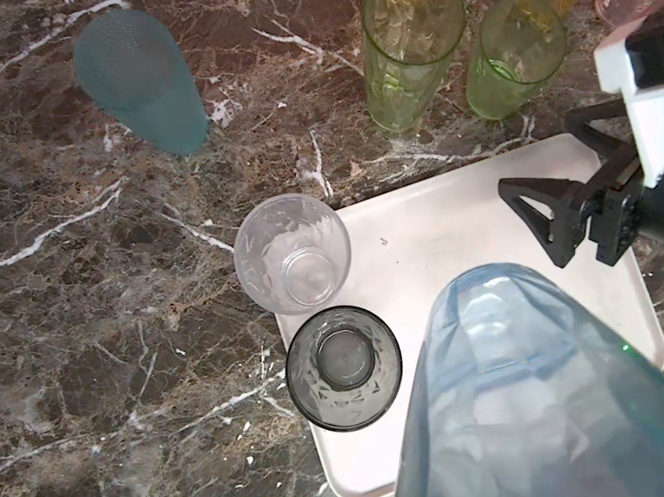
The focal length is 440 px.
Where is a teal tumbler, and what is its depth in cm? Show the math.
Position in the image: (134, 73)
Endpoints: (115, 118), (178, 46)
Size in the image = sqrt((178 - 115)**2 + (118 - 46)**2) = 96 px
Physical size ~ 7.4 cm
Depth = focal length * physical size / size in the image = 440 * 7.4 / 96 = 33.9 cm
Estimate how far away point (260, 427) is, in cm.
43.7
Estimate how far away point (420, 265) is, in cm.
46.5
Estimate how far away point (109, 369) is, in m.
0.429
